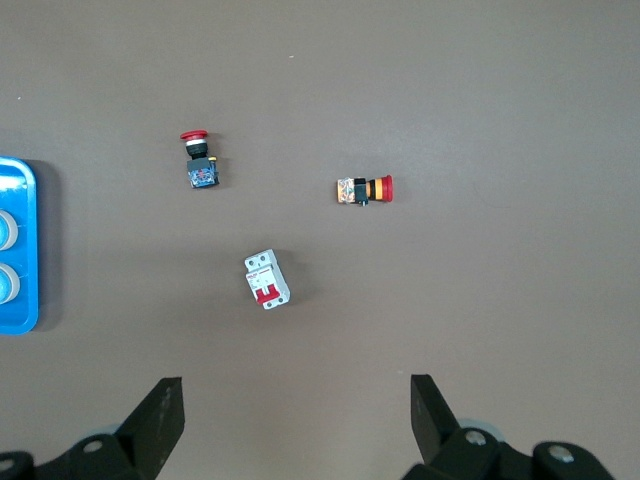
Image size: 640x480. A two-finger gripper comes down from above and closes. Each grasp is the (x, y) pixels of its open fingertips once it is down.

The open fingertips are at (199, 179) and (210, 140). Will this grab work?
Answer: No

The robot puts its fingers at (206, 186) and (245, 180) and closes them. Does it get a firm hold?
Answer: No

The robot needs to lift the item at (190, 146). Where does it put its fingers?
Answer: [[185, 163], [223, 155]]

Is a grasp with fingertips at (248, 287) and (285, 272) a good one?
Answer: Yes

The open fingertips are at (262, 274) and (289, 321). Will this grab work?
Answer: No

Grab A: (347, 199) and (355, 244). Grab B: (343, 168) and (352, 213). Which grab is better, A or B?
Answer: B

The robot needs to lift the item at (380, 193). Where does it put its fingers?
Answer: [[362, 171], [365, 210]]

